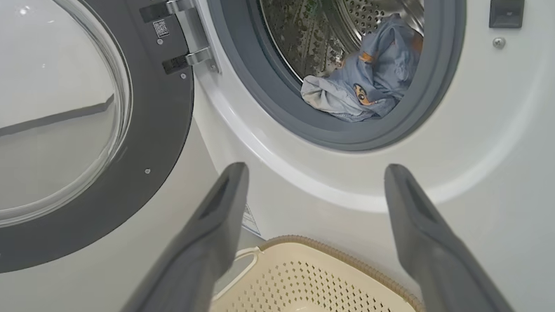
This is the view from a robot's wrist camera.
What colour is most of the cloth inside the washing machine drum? Light blue-grey
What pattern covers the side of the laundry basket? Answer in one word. Holes
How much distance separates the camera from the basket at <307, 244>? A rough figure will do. about 54 cm
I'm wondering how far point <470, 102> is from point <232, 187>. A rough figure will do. about 27 cm
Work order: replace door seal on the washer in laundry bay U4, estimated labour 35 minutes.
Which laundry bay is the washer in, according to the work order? The washer is in laundry bay U4.
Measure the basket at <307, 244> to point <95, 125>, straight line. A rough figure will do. about 34 cm
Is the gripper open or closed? It is open.
